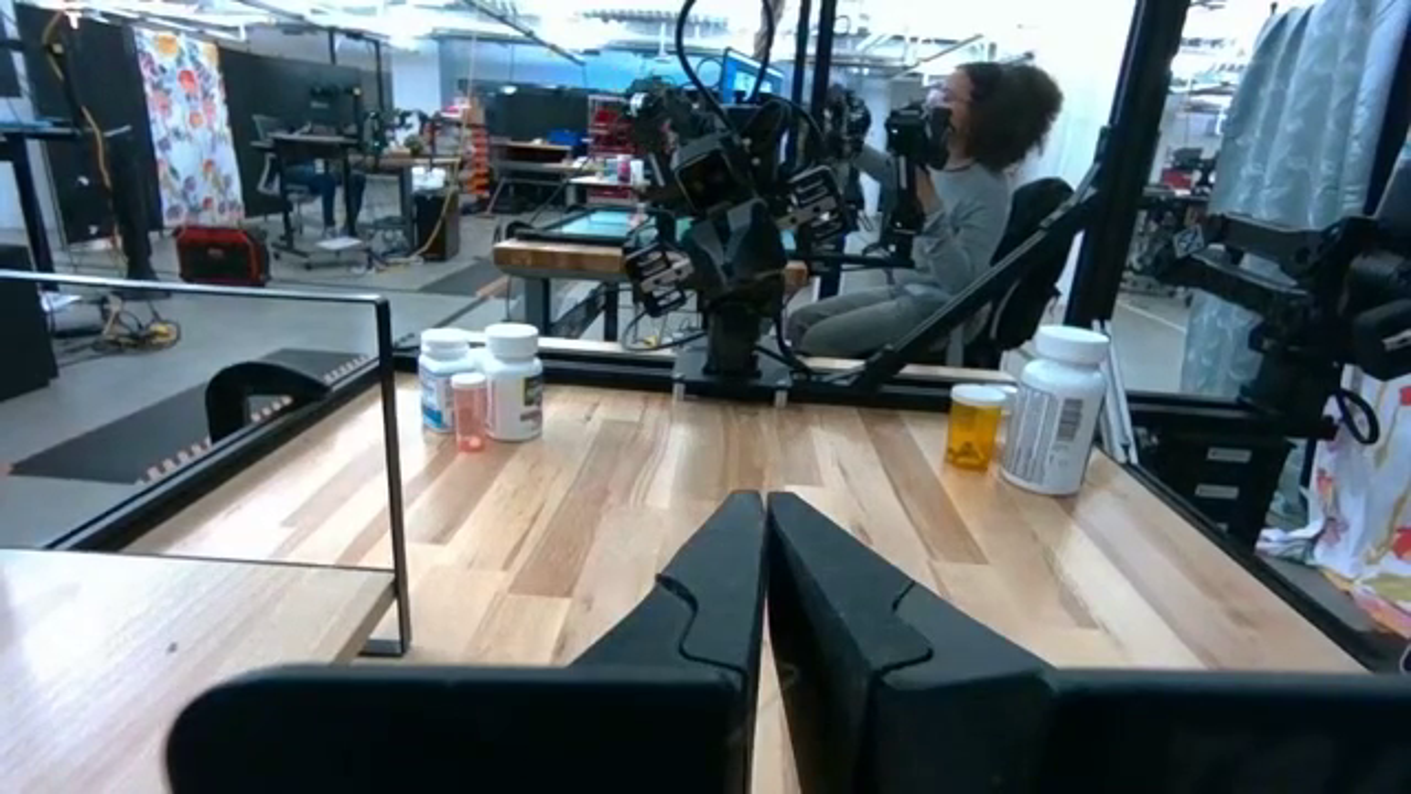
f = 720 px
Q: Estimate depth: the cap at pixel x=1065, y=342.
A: About 564 mm.
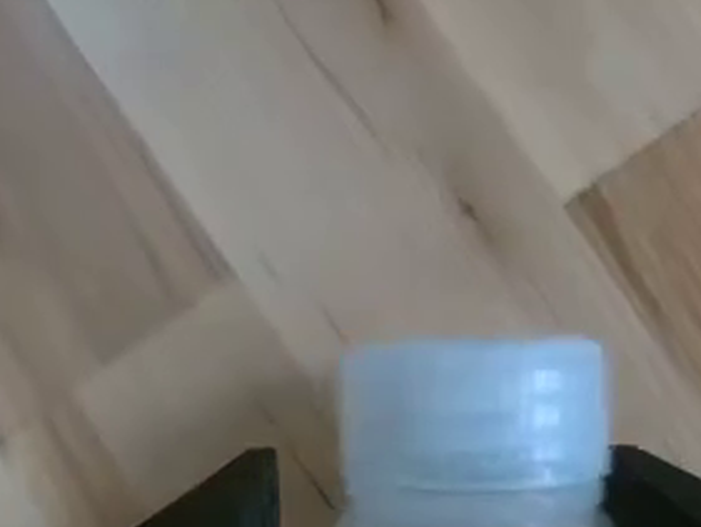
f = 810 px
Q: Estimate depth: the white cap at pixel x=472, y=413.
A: About 98 mm.
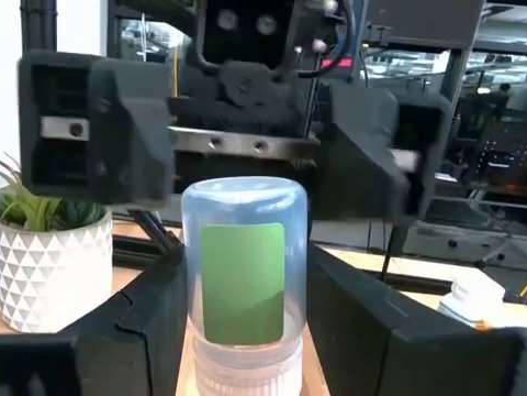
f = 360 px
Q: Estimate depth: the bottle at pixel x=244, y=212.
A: About 90 mm.
